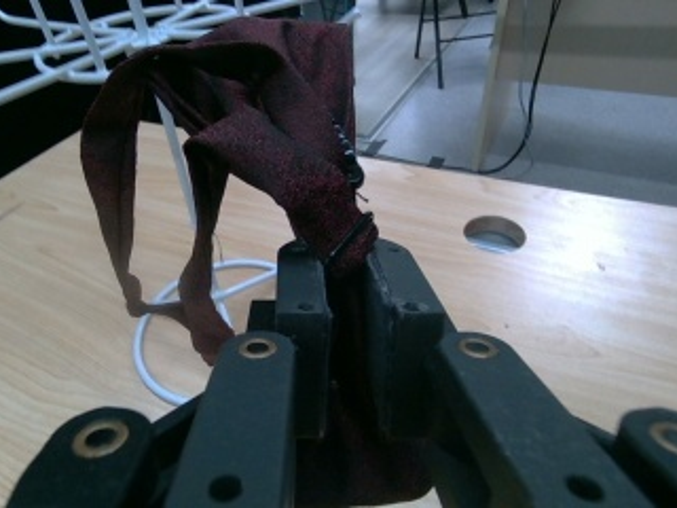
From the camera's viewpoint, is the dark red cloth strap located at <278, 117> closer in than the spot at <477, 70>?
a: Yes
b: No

a

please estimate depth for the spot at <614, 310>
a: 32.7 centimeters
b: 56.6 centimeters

a

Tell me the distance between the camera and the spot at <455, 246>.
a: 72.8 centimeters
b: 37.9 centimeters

b

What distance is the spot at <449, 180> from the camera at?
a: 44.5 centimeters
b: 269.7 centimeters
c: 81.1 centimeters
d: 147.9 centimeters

a

